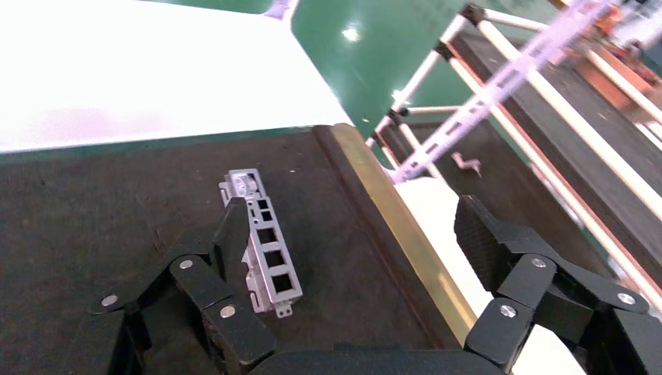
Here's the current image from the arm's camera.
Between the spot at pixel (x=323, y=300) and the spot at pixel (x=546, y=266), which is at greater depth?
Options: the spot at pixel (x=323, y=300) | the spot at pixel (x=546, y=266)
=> the spot at pixel (x=323, y=300)
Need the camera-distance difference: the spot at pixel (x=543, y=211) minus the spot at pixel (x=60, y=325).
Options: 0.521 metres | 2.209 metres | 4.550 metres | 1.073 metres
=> 1.073 metres
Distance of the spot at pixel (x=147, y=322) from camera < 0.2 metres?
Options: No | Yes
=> Yes
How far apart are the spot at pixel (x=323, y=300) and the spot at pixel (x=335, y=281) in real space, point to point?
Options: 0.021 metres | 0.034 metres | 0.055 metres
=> 0.021 metres
